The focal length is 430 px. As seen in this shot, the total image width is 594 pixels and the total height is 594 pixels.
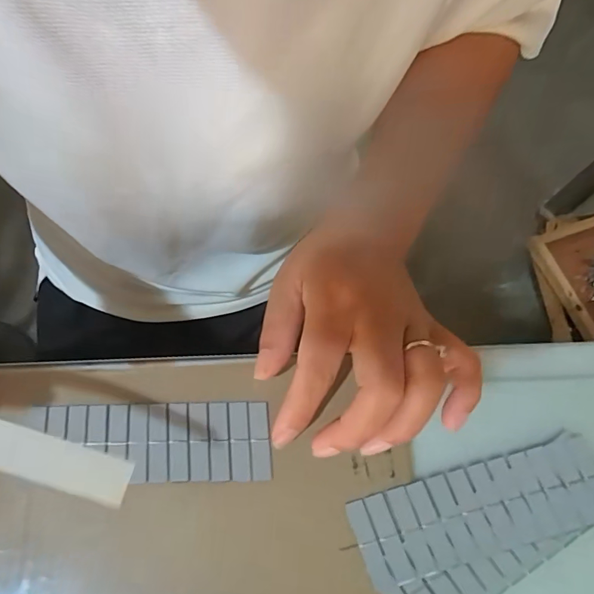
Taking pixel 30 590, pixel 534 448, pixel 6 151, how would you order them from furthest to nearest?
pixel 534 448, pixel 6 151, pixel 30 590

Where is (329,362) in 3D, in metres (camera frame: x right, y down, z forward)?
(0.013, 0.032, 0.208)

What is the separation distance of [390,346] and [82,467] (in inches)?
5.56

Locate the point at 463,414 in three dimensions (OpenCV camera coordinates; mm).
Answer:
(77, 58, 220)

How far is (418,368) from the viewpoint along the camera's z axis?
0.669 feet

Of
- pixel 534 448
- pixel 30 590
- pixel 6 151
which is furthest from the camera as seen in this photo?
pixel 534 448

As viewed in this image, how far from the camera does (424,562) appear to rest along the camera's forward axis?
20.6 centimetres

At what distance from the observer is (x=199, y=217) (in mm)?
286

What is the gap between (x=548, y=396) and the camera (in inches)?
10.11

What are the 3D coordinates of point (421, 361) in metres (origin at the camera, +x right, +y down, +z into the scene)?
(0.054, 0.031, 0.206)

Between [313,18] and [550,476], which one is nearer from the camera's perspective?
[313,18]

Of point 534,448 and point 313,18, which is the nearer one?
point 313,18

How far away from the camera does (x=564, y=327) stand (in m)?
0.977

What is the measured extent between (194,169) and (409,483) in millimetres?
200

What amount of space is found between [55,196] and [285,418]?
0.587 feet

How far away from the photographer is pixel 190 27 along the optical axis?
19.2 centimetres

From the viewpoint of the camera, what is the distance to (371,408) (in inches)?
7.69

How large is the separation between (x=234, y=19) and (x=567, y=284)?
95.2cm

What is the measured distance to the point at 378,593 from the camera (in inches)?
7.84

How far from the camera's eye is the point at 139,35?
0.191 metres

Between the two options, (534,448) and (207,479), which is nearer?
(207,479)

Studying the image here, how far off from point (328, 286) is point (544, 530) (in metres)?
0.156

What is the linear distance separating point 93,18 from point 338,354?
0.591 feet
